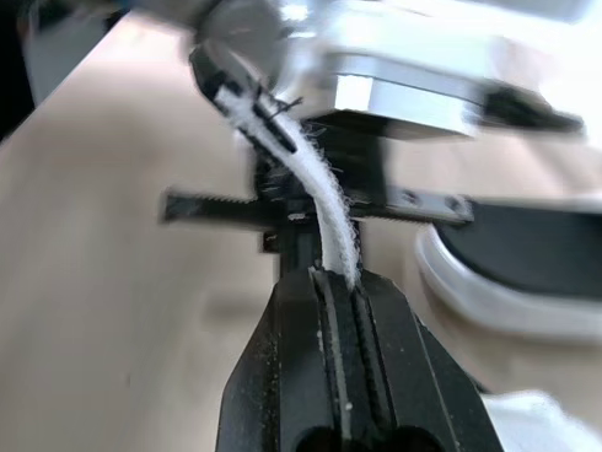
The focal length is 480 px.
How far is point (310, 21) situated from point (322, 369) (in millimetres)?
159

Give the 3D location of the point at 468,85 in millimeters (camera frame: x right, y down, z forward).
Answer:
(43, -36, 124)

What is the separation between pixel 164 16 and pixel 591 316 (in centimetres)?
25.2

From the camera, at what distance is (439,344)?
0.07 metres

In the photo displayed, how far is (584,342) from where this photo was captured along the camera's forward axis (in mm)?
252

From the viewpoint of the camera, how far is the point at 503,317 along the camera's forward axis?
0.22m

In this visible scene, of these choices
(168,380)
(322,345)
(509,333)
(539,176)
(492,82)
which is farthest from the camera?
(539,176)

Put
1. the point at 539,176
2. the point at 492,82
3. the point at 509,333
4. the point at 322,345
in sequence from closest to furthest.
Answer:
the point at 322,345 < the point at 492,82 < the point at 509,333 < the point at 539,176

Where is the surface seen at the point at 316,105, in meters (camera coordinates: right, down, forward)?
(0.004, -0.034, 0.138)

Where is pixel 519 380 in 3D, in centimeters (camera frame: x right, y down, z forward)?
(10.2, 7.2, 22.4)

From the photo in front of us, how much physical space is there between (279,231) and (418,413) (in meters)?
0.13

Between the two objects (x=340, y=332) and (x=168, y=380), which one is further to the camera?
(x=168, y=380)

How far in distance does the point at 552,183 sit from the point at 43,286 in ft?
1.13

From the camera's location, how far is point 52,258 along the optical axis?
0.22 metres

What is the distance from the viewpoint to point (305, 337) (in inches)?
2.63

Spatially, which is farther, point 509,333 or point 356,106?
point 509,333

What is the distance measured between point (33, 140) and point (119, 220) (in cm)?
8.4

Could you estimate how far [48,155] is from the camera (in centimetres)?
26.9

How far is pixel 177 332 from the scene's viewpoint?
204mm

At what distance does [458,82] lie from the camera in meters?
0.12

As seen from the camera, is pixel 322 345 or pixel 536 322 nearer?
pixel 322 345

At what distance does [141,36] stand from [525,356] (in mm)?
369

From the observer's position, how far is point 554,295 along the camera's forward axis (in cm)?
21.8
